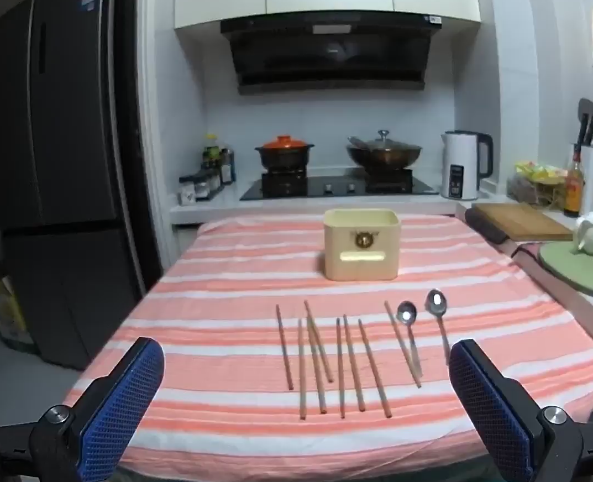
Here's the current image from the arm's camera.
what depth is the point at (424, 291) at approx. 66.2 centimeters
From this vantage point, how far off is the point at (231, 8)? approx. 110.6 centimeters
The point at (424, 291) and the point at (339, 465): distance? approx. 43.5 centimeters
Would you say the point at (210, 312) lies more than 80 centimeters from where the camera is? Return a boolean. false
